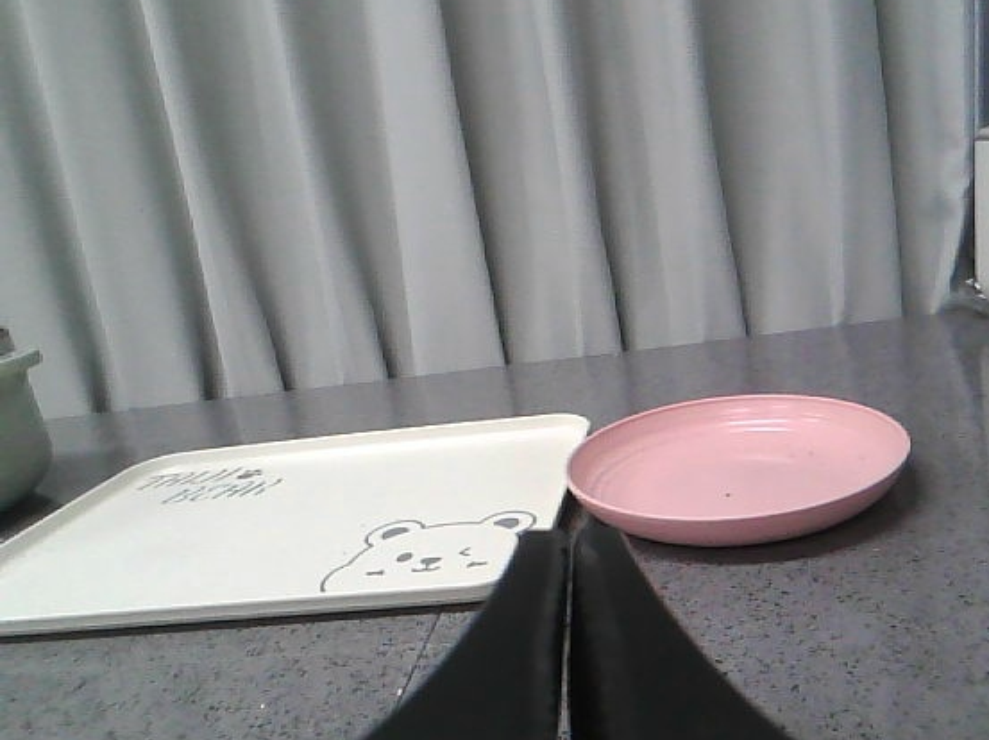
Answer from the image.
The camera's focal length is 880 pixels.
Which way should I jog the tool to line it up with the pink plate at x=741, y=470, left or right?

To bring the tool in line with the pink plate at x=741, y=470, nudge it right.

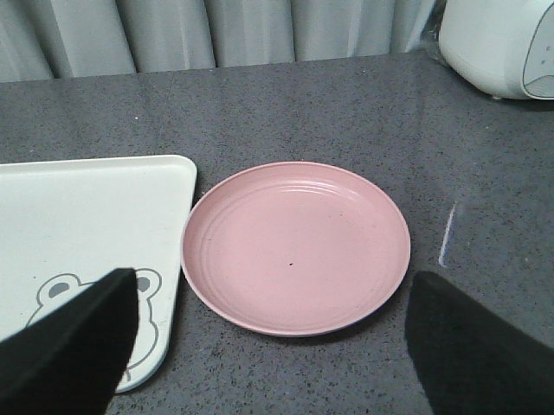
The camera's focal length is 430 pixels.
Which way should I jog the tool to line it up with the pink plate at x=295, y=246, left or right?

To bring the tool in line with the pink plate at x=295, y=246, nudge it right.

